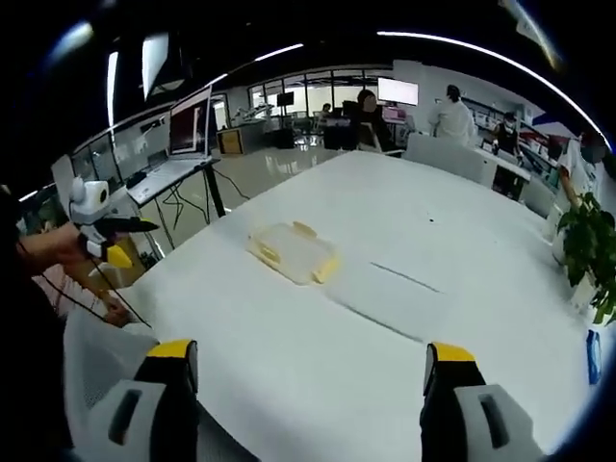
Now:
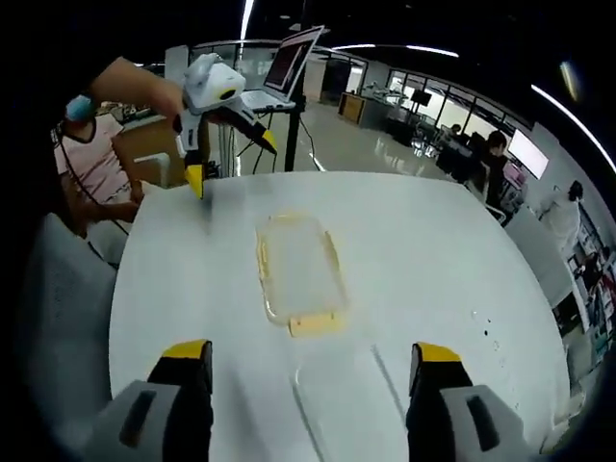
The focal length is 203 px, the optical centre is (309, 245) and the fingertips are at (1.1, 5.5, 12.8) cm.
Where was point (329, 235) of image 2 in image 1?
[298, 222]
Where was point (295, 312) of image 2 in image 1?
[310, 268]
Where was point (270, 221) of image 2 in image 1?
[252, 238]
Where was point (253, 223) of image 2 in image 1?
[240, 247]
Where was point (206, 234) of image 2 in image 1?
[213, 272]
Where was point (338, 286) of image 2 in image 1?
[322, 246]
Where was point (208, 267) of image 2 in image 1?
[234, 287]
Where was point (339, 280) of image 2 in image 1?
[320, 241]
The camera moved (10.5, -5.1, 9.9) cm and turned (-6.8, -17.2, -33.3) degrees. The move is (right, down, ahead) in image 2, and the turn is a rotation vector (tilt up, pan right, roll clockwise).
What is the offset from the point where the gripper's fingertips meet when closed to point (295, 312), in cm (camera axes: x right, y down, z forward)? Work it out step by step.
In image 1: (310, 268)
Lens distortion: small
Corrected for the turn = (310, 268) rotated by (6.8, 17.2, 33.3) degrees = (363, 260)
Disparity in x = 363 − 295 = 68 px
Pixels from centre = 363 − 309 = 54 px
Depth = (focal length × move right − pixels from centre × move ahead) / disparity = (203 × 10.5 − 54 × 9.9) / 68 = (2131.5 − 534.6) / 68 = 1596.9 / 68 = 23.5 cm
Right of the camera ≈ -1.7 cm
Down from the camera ≈ 8.0 cm
From the fingertips = (right, down, depth) − fingertips = (-1.7, 8.0, 23.5) − (1.1, 5.5, 12.8) = (-2.8, 2.5, 10.7) cm
Between the fingers? no
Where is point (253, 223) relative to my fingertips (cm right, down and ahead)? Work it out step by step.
In image 1: (240, 247)
Lens distortion: small
Corrected for the turn = (240, 247) rotated by (6.8, 17.2, 33.3) degrees = (316, 204)
Disparity in x = 316 − 253 = 63 px
Pixels from centre = 316 − 309 = 7 px
Depth = (focal length × move right − pixels from centre × move ahead) / disparity = (203 × 10.5 − 7 × 9.9) / 63 = (2131.5 − 69.3) / 63 = 2062.2 / 63 = 32.7 cm
Right of the camera ≈ -9.2 cm
Down from the camera ≈ -3.6 cm
From the fingertips = (right, down, depth) − fingertips = (-9.2, -3.6, 32.7) − (1.1, 5.5, 12.8) = (-10.3, -9.1, 19.9) cm
Between the fingers? no
